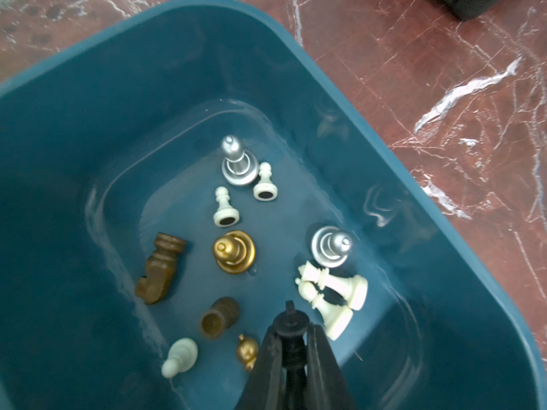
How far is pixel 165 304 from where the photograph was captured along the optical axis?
0.148 meters

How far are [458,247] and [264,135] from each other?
13.2 centimetres

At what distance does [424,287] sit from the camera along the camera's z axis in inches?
4.82

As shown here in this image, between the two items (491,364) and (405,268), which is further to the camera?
(405,268)

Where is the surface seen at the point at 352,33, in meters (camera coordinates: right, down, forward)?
(0.070, -0.142, 0.196)

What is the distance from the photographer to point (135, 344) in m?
0.136

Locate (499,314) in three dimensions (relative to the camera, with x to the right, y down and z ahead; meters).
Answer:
(0.093, 0.042, 0.086)

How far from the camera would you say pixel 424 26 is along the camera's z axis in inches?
7.74

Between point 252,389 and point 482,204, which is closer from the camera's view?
point 252,389

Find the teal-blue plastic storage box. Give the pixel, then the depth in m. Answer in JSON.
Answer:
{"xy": [72, 77], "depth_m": 0.118}

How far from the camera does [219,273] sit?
151 millimetres

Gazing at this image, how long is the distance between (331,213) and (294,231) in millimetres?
28

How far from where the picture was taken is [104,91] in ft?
0.427

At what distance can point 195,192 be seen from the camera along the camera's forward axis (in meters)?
0.163

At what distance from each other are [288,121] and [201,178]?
0.070 metres

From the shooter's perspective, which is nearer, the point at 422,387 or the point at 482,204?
the point at 422,387

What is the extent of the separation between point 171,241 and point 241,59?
4.35 inches

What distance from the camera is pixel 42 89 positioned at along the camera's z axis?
0.377ft
